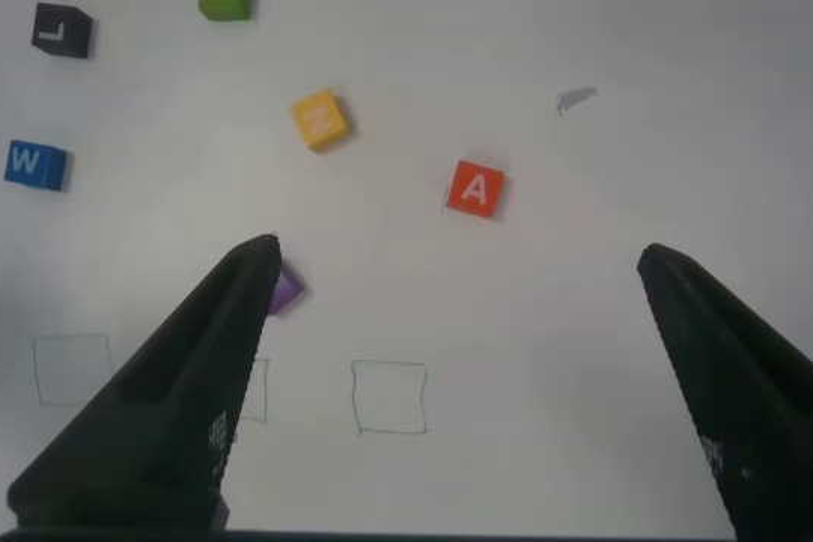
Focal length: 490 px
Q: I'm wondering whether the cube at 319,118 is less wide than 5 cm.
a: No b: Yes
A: b
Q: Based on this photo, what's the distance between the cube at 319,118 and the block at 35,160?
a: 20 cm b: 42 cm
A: a
